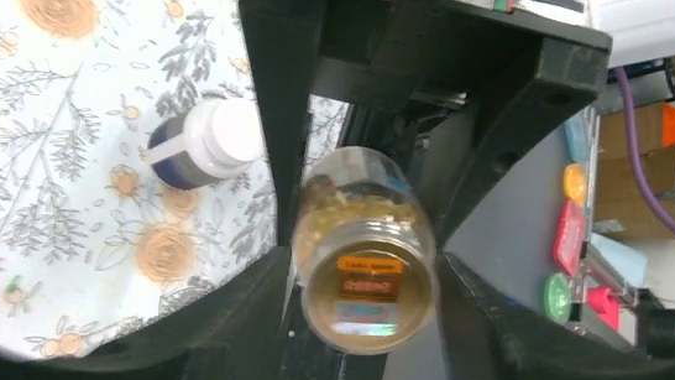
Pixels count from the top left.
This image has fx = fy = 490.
1. how far the pill bottle @ (364, 234) from gripper fingers
I need it in millimetres.
13 mm
